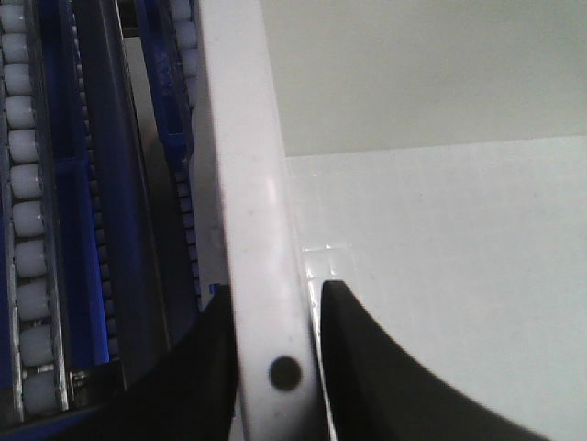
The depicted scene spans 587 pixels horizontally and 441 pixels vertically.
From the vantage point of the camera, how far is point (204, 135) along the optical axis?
0.114m

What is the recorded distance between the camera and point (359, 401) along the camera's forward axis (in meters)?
0.073

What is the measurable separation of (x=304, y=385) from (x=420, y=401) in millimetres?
25

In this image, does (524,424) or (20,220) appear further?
(20,220)

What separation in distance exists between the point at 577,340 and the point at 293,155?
24.4 cm

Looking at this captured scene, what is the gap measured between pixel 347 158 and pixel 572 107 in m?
0.170

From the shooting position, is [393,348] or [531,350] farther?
[531,350]

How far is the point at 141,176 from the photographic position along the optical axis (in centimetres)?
37.9

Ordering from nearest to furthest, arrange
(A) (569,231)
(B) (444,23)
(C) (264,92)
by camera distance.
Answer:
(C) (264,92) → (B) (444,23) → (A) (569,231)

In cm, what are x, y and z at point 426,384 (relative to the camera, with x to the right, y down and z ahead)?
(2.3, 2.9, 7.3)

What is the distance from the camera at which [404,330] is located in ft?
1.022

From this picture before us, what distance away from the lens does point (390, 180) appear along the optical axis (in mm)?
345

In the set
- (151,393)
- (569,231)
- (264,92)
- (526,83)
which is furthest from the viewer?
(569,231)

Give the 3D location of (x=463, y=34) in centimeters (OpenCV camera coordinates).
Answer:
(9.5, -8.7, 23.9)

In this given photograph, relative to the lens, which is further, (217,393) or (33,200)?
(33,200)

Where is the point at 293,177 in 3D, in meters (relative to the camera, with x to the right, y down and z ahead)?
(0.008, -0.017, 0.335)

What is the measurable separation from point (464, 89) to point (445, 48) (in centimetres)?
5.7

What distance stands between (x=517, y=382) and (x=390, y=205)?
0.150m

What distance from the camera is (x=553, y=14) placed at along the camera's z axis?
0.245 meters

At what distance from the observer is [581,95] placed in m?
0.322

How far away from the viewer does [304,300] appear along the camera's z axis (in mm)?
91

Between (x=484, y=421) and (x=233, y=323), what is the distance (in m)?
0.048

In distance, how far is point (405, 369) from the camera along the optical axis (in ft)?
0.253
